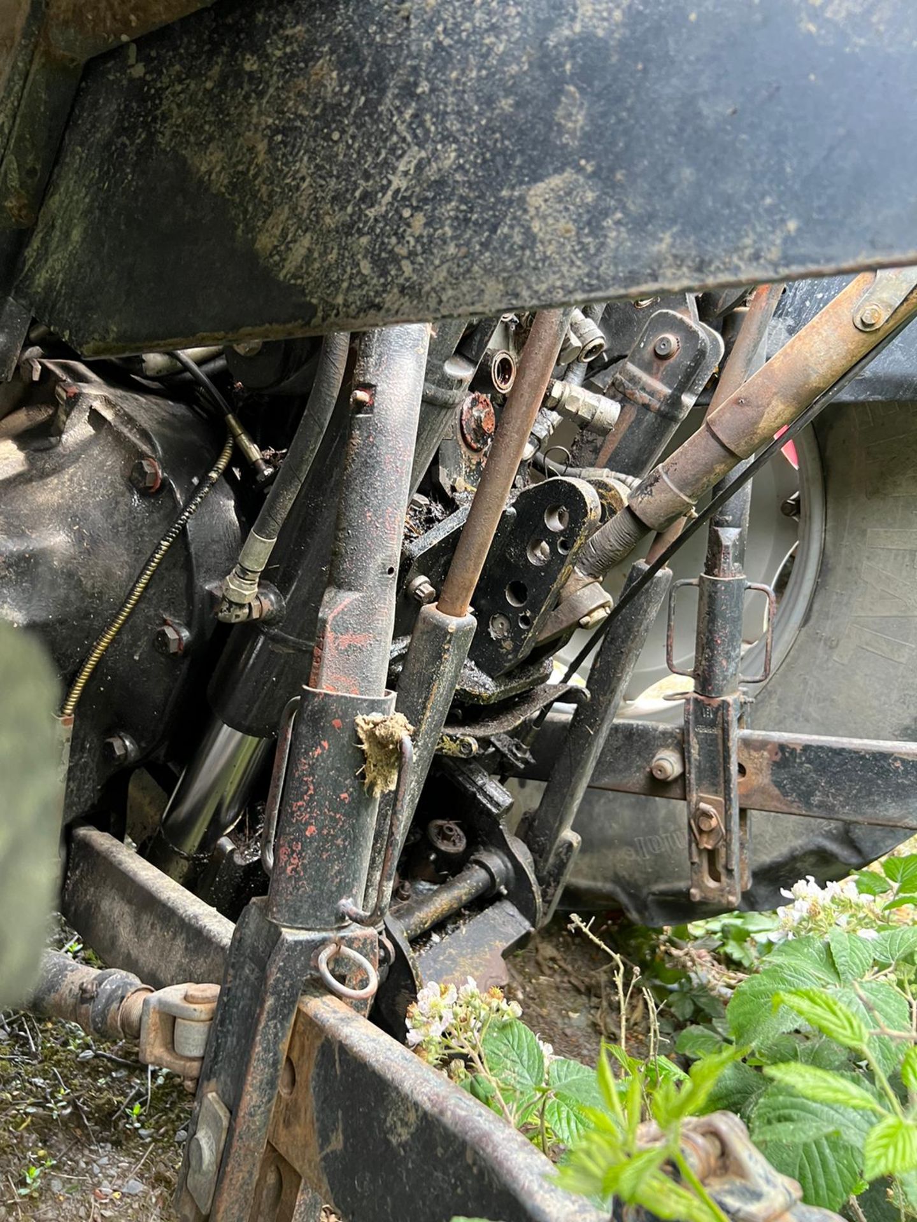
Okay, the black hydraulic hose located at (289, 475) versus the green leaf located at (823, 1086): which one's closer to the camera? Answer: green leaf
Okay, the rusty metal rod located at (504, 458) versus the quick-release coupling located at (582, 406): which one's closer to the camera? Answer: rusty metal rod
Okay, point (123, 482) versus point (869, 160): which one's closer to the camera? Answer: point (869, 160)
